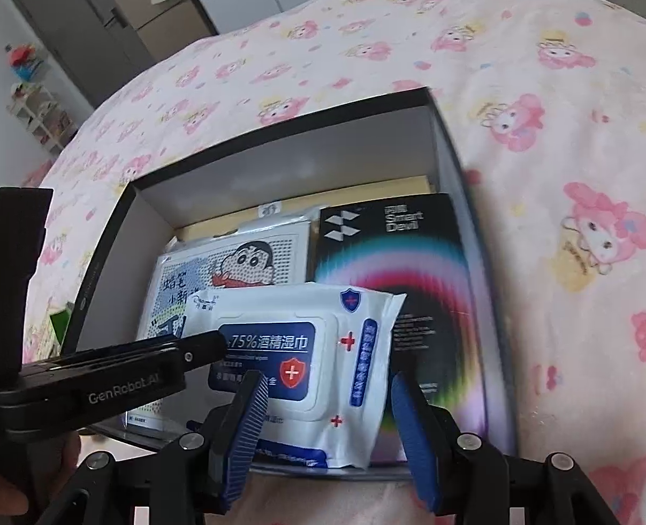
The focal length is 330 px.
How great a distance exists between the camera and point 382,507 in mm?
161

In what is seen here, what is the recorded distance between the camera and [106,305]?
249 millimetres

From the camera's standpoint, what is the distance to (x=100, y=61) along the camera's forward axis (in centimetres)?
189.6

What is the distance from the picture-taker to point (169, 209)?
32.5cm

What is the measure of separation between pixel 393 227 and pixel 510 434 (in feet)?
0.54

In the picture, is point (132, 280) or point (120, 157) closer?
point (132, 280)

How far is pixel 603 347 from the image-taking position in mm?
139

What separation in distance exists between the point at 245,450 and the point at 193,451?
1.6 cm

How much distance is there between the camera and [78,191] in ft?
2.04

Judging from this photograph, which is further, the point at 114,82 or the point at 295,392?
the point at 114,82

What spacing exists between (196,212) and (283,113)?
211mm

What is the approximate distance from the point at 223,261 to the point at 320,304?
12.3 cm

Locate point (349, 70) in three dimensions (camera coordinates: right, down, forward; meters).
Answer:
(0.040, -0.305, 0.459)

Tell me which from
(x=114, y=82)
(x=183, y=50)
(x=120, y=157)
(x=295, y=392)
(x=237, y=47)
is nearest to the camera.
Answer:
(x=295, y=392)

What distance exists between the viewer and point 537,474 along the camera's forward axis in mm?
56

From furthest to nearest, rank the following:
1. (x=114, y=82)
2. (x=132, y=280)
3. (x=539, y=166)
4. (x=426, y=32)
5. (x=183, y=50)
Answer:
(x=114, y=82) > (x=183, y=50) > (x=426, y=32) > (x=132, y=280) > (x=539, y=166)

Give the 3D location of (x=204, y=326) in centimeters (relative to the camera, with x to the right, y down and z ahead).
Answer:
(-7.9, 4.1, 20.6)

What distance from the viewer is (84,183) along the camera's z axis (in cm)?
63.1

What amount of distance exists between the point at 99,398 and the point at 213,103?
1.990 feet

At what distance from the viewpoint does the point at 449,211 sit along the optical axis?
0.739 feet

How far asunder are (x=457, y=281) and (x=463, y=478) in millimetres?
150

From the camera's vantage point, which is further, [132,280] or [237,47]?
[237,47]

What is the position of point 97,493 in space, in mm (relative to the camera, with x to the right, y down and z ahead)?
(-50, 48, 45)
